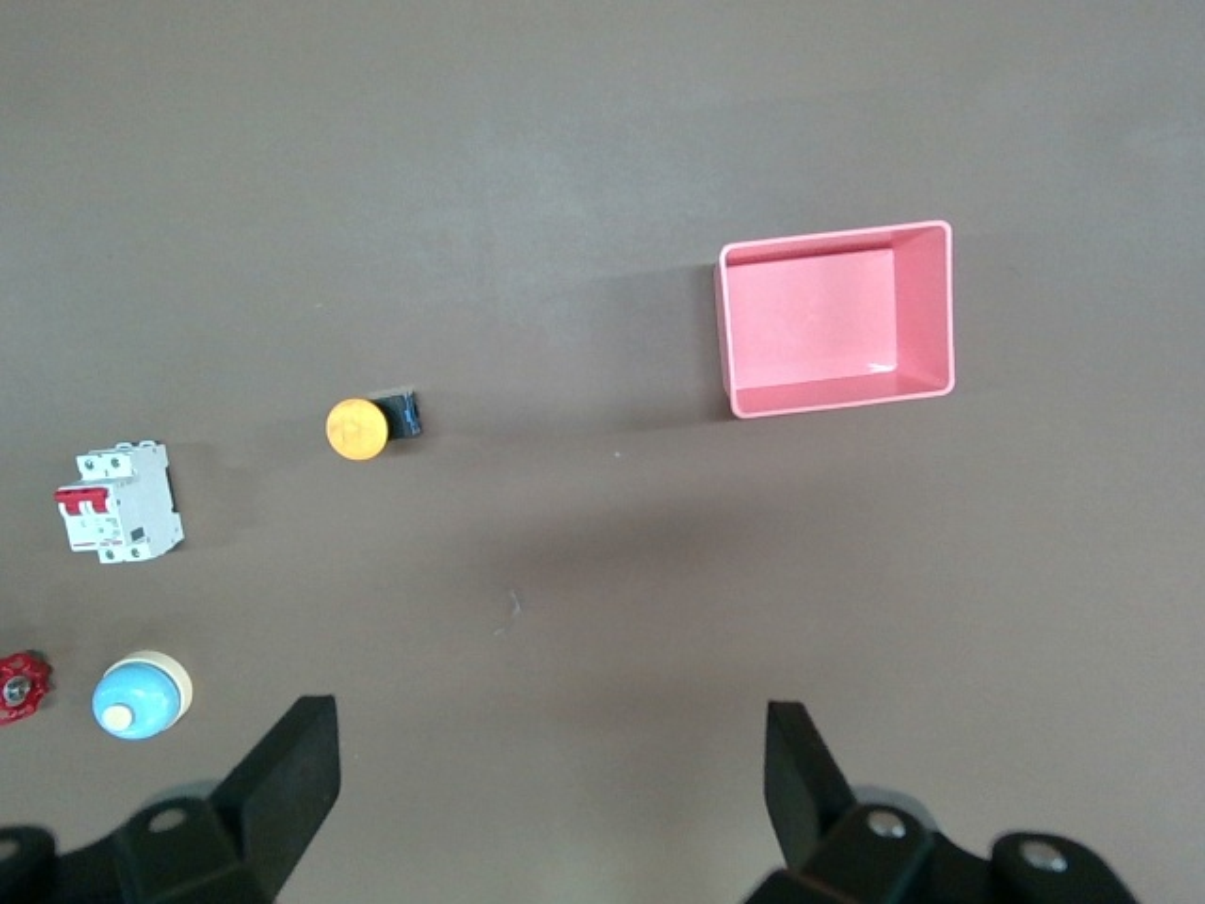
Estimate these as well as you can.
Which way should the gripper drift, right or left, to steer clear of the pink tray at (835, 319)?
left
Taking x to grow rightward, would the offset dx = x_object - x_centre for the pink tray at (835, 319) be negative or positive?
positive
